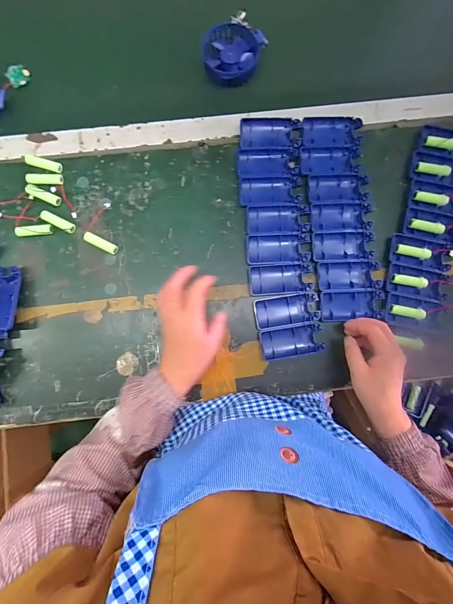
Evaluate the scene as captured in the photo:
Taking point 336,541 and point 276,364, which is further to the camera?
point 276,364

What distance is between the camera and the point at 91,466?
335 mm

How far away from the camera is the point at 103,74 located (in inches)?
22.82

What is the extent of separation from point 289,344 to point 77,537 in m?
0.326

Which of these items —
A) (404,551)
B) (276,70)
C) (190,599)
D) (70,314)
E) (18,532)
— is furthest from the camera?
(276,70)

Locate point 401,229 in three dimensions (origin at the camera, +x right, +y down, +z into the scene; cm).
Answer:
(26.6, -11.0, 45.6)

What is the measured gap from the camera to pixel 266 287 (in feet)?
1.479

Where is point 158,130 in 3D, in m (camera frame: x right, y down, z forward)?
(-0.107, -0.270, 0.472)

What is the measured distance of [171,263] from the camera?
1.490ft

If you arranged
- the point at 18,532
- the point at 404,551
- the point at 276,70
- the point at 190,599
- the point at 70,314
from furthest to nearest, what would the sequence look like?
the point at 276,70, the point at 70,314, the point at 18,532, the point at 404,551, the point at 190,599

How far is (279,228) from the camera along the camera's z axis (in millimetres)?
456

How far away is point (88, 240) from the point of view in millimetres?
447

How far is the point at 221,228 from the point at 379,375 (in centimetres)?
29.9

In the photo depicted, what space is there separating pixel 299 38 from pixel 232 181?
39.7cm

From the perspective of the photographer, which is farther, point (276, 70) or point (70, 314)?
point (276, 70)

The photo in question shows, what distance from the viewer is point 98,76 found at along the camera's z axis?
0.573m

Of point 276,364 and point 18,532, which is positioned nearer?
point 18,532

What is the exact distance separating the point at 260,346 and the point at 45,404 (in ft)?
1.070

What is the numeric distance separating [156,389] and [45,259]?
0.890 feet

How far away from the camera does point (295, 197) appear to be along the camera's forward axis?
0.458 meters

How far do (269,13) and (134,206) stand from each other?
549mm

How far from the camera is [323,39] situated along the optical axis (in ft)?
2.047

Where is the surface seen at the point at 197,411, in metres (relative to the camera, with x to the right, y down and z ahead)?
(-0.040, 0.150, 0.411)
